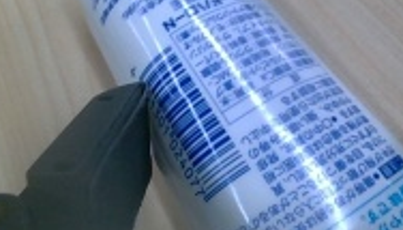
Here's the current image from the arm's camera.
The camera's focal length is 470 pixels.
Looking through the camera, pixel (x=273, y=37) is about 3.9 inches away.
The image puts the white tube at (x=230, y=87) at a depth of 4.0 inches.
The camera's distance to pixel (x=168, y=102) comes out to 3.7 inches.
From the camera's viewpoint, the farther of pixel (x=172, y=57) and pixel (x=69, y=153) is pixel (x=172, y=57).
